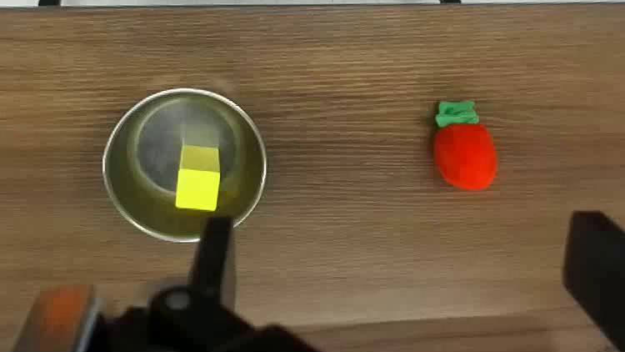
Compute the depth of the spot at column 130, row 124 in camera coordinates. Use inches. ~18.0 in.
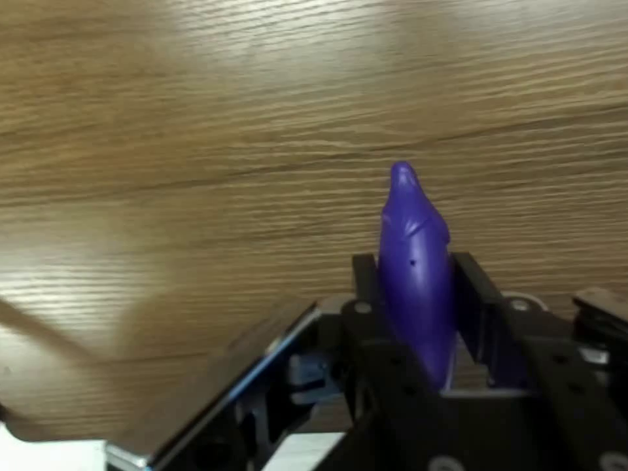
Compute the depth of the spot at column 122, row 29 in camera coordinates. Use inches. ~10.0 in.
